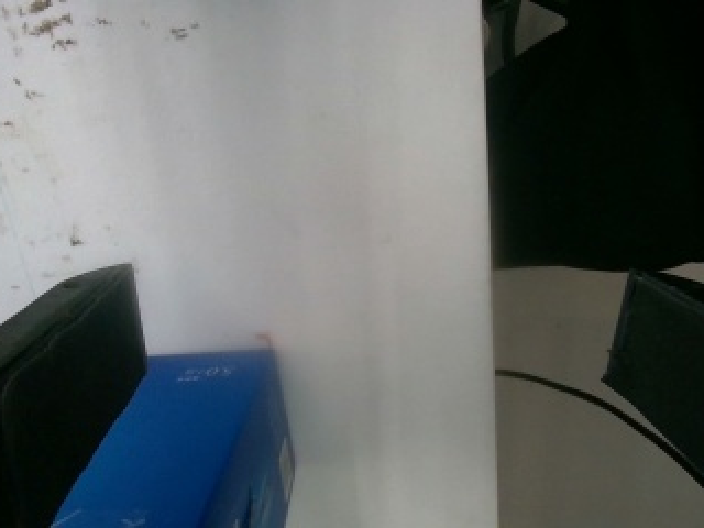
Locate a blue box with one point.
=> 181,441
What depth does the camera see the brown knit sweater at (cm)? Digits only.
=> not in the image
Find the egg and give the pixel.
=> not in view
